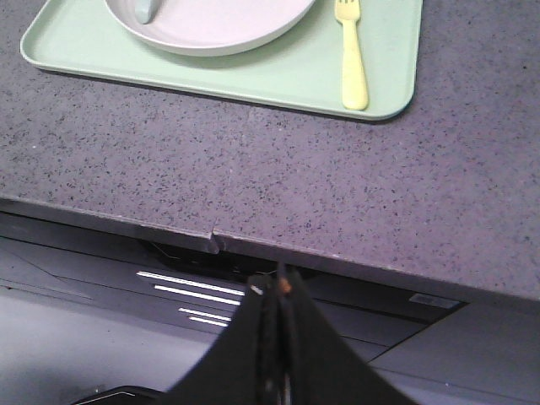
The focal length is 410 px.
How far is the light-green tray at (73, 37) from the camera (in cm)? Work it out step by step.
Actual size ≈ 36.3 cm
Edges: (27, 59), (416, 59)
Size in the image = 416 - 27 = 389 px
Depth = focal length * actual size / size in the image = 410 * 36.3 / 389 = 38.3 cm
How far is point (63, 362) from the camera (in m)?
1.06
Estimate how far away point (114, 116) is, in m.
0.38
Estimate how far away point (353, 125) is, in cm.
36.0
